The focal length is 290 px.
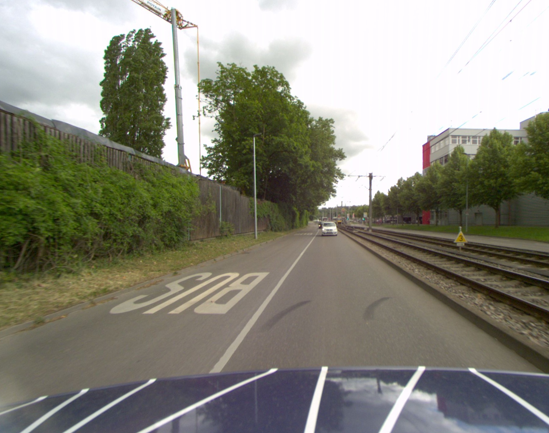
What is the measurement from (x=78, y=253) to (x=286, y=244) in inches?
580

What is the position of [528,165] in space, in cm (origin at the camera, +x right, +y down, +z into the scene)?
(2551, -522, 2475)

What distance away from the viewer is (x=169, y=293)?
7.42 m

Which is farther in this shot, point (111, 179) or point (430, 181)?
point (430, 181)

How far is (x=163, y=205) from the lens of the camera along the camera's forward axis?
34.9 ft

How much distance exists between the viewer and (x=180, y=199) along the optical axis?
38.6 feet

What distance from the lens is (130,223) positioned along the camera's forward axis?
8810 mm

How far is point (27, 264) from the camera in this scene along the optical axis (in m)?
6.68

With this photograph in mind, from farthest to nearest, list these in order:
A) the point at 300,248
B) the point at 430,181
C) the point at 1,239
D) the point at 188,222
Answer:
the point at 430,181, the point at 300,248, the point at 188,222, the point at 1,239

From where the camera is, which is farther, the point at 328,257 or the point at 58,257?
the point at 328,257

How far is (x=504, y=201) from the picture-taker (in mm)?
33293

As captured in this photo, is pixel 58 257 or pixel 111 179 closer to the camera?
pixel 58 257

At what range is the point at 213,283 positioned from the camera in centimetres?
835

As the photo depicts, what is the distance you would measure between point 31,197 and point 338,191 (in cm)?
3911

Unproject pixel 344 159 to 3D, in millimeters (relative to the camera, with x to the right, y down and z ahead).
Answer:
(10597, -8295, 41012)

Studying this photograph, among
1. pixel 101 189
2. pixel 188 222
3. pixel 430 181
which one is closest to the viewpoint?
pixel 101 189

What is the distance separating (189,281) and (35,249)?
3.35m

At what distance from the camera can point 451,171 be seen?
137 feet

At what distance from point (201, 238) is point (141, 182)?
5.28 metres

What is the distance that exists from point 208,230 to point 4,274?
31.8ft

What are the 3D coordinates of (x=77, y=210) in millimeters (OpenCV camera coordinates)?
(-4183, -124, 7182)

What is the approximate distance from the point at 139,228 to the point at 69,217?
123 inches

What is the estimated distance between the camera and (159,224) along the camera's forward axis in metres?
10.3
